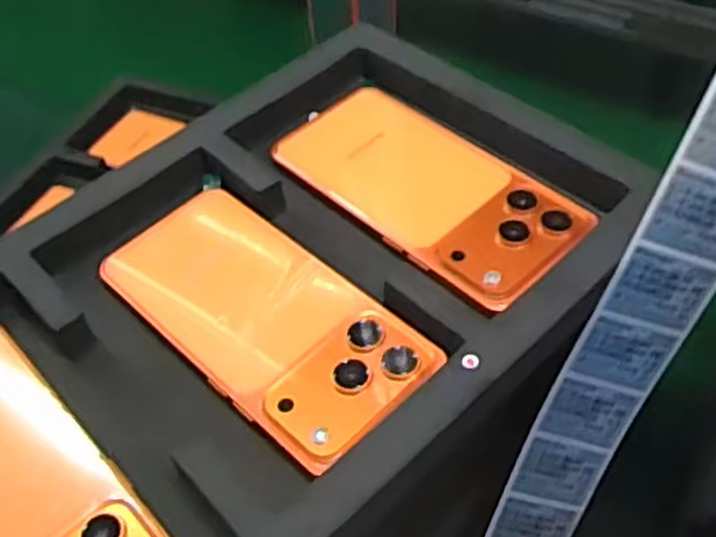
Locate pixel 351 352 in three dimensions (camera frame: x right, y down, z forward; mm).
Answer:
(-3, 35, 335)

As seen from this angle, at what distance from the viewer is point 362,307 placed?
0.348 metres

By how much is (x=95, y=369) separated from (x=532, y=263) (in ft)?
0.660

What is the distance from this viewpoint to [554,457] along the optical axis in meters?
0.395

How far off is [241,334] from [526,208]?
5.85 inches

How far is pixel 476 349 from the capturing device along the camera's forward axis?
0.317 metres

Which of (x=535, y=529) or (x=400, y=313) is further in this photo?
(x=535, y=529)

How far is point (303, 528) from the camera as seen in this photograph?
0.276 m

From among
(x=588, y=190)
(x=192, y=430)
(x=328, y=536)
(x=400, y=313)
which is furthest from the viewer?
(x=588, y=190)

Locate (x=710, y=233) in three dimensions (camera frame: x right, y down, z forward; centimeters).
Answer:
(14.8, -1.5, 33.2)

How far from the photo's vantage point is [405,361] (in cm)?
32.5

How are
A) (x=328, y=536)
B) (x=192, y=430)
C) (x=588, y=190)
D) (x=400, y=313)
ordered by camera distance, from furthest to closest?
(x=588, y=190) → (x=400, y=313) → (x=192, y=430) → (x=328, y=536)

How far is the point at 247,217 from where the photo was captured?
39.3 centimetres

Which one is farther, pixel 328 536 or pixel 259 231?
pixel 259 231

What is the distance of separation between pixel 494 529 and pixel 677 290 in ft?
0.509

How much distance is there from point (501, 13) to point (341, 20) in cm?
46.1

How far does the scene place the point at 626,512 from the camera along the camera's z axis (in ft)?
2.072

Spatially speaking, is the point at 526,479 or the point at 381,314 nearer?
the point at 381,314

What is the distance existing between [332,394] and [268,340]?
0.138 feet

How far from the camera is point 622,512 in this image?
0.632m

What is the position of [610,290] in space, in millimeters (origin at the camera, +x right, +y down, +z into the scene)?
(111, 10, 350)

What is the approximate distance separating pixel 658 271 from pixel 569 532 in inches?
6.06

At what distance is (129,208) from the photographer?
0.397 m
